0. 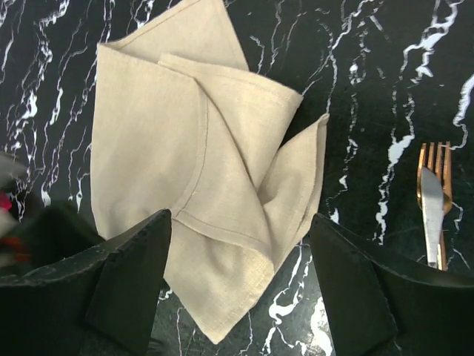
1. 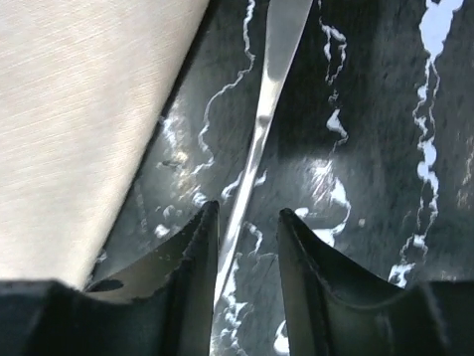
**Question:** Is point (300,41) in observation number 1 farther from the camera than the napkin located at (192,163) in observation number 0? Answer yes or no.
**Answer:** no

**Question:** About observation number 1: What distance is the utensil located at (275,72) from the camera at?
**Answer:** 15.2 cm

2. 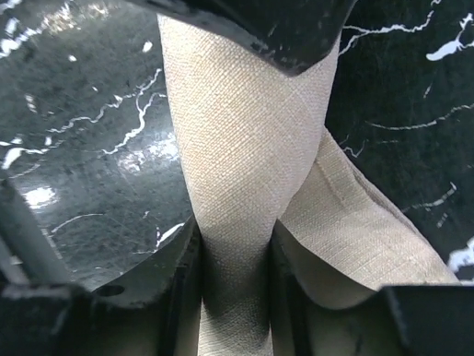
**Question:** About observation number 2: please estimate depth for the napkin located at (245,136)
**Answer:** 10.7 cm

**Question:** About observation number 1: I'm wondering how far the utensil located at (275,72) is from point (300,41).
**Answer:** 1.5 cm

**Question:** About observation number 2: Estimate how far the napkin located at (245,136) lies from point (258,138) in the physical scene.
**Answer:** 0.4 cm

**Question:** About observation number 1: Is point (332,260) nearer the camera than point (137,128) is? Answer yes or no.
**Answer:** yes

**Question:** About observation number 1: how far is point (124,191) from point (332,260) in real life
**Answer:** 11.7 cm

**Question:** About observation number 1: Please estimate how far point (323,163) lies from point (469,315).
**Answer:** 13.9 cm

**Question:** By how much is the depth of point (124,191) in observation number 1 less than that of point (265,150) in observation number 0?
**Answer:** 8.9 cm

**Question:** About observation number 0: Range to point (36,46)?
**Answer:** 42.7 cm

